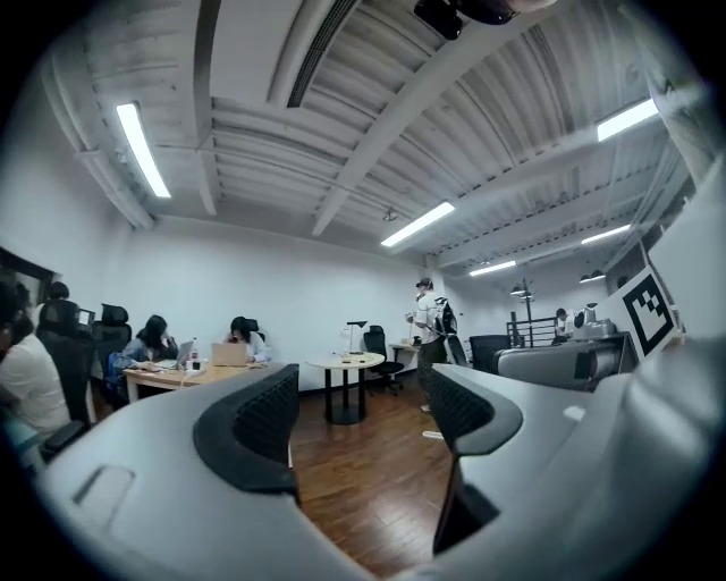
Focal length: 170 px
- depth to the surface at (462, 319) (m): 4.77
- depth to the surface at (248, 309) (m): 2.12
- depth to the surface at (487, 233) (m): 3.16
